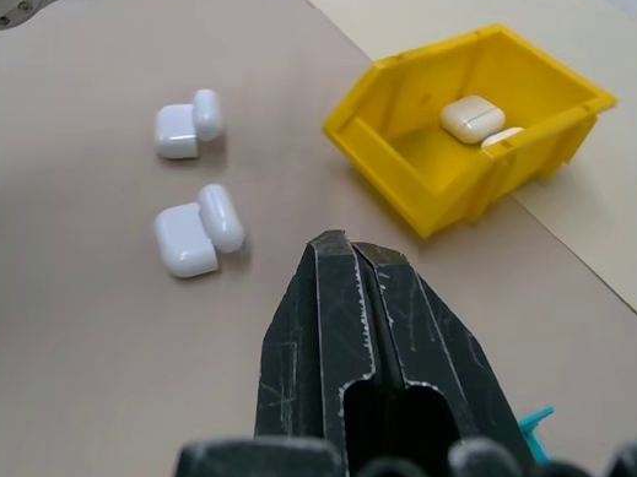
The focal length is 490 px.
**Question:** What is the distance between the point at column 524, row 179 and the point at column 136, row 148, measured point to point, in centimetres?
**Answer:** 28.7 centimetres

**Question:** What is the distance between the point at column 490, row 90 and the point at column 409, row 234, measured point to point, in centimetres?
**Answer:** 16.0 centimetres

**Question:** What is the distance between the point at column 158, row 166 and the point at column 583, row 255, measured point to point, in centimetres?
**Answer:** 31.1 centimetres

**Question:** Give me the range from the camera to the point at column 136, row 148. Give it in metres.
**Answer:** 0.359 metres

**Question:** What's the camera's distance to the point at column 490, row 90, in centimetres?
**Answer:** 39.9 centimetres

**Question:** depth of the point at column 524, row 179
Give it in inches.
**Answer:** 13.8 inches

